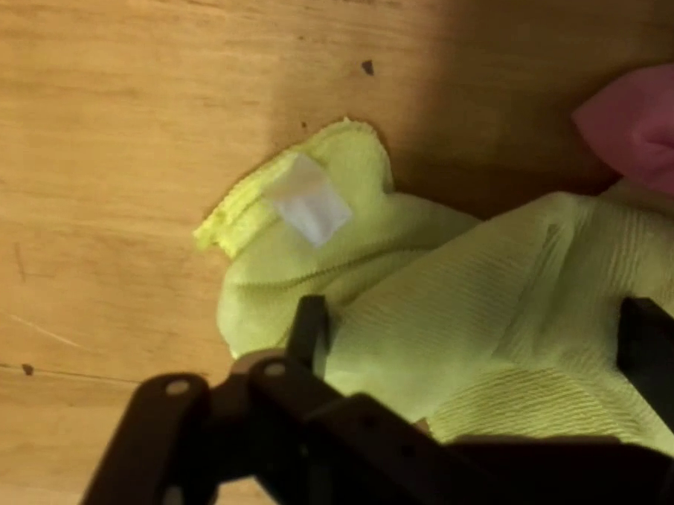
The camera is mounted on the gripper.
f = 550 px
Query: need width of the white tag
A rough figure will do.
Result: Maybe 1 inch.
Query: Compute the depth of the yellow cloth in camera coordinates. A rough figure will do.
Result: The yellow cloth sits about 6 inches away.
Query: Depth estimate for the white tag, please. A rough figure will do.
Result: It's roughly 7 inches from the lens.
